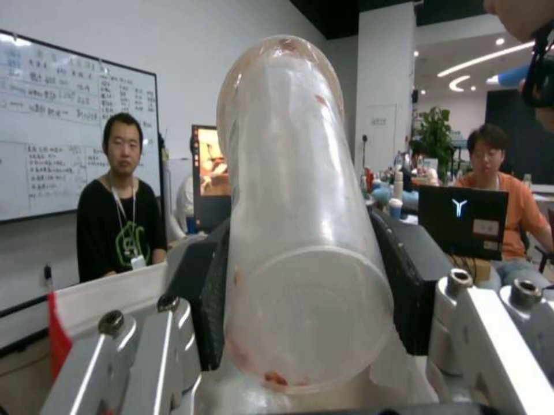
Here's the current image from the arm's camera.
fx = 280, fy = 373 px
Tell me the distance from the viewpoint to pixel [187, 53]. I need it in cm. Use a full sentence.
From the viewpoint of this photo, pixel [187, 53] is 302.3cm away.

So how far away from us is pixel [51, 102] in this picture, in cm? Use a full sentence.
Seen from the camera, pixel [51, 102] lies at a depth of 189.1cm.

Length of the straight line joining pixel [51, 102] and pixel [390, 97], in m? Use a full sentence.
In the real scene, pixel [51, 102] and pixel [390, 97] are separated by 5.448m, point to point.

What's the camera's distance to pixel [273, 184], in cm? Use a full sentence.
Pixel [273, 184] is at a depth of 10.2cm.

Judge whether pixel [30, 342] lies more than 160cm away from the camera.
yes

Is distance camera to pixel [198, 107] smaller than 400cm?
yes

